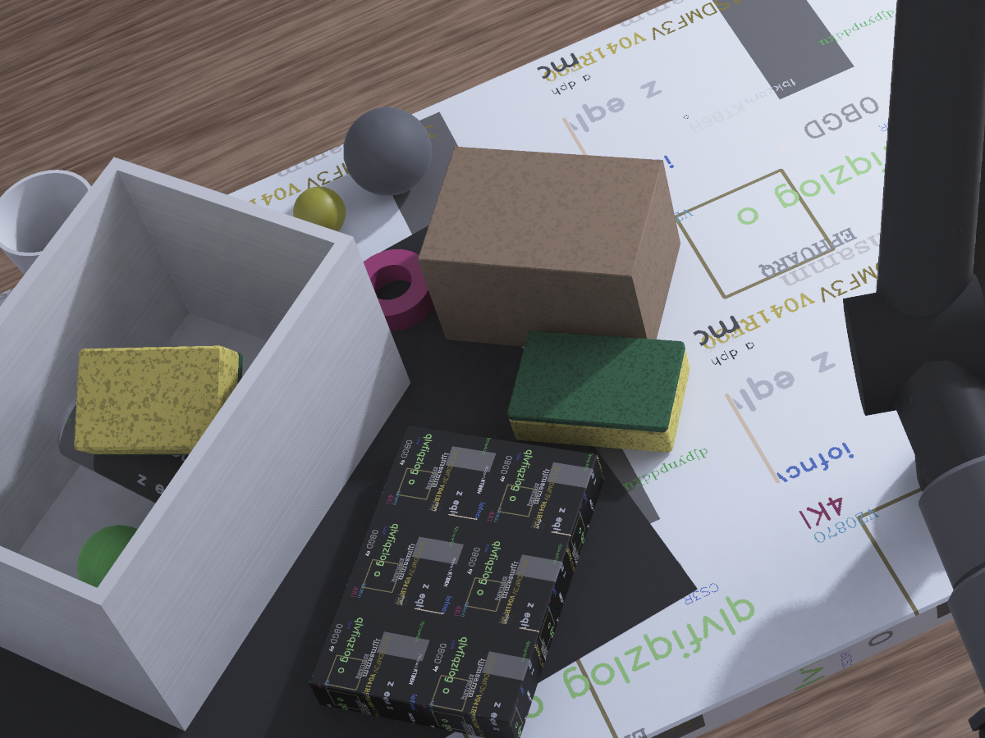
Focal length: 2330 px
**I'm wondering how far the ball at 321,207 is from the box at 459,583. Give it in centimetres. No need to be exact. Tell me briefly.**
Close to 35 centimetres.

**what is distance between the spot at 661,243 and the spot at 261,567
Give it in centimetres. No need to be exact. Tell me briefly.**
Somewhere around 36 centimetres.

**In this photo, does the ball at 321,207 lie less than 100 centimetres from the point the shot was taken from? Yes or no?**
No.

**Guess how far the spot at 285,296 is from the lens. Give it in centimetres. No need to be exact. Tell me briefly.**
The spot at 285,296 sits about 164 centimetres away.

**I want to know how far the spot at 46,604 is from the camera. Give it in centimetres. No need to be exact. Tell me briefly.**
It's 146 centimetres away.

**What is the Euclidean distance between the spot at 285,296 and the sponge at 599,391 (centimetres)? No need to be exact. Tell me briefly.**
Just about 23 centimetres.

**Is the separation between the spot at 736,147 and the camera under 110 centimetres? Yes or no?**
No.

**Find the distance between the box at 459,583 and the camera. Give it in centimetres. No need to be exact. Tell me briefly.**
Approximately 153 centimetres.

